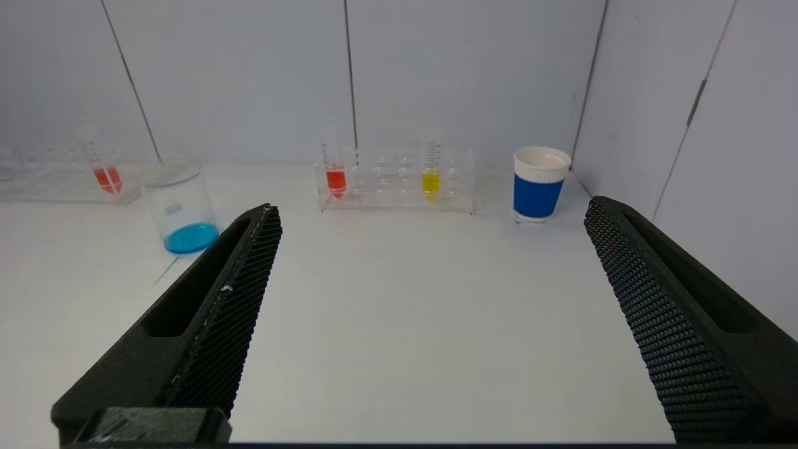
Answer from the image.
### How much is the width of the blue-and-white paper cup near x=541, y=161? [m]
Approx. 0.063 m

